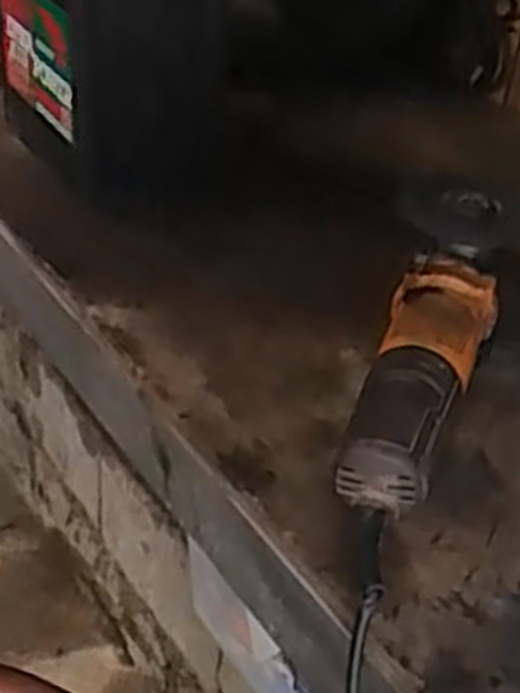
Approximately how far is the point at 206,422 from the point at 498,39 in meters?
0.759

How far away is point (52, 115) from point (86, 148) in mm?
53

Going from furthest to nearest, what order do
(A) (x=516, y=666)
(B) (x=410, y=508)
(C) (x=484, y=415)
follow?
(C) (x=484, y=415), (B) (x=410, y=508), (A) (x=516, y=666)

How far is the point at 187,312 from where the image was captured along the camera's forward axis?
2.437ft

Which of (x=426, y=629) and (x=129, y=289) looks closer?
(x=426, y=629)

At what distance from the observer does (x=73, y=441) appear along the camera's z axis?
1.736m

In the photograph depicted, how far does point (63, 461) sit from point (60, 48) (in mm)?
1095

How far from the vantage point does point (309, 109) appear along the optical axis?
111.4 cm

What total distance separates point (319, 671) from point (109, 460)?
1118mm

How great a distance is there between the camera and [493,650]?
47.9cm

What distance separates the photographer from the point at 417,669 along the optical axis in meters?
0.469

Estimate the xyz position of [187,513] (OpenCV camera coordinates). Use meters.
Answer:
(-0.047, 0.108, 0.649)

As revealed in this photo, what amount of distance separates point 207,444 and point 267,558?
0.087 meters

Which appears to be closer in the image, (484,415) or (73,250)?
(484,415)

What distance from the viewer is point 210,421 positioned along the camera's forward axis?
0.627 metres

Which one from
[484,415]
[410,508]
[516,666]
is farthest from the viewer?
[484,415]

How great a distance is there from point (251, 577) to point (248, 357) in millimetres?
165

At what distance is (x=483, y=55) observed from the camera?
121.2 cm

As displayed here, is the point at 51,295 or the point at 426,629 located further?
the point at 51,295

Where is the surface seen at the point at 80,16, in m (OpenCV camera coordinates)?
(-0.125, -0.230, 0.775)

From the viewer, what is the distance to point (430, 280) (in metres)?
0.668

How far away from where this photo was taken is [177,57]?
2.695ft

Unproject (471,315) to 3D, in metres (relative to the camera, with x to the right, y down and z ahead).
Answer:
(0.137, -0.020, 0.651)
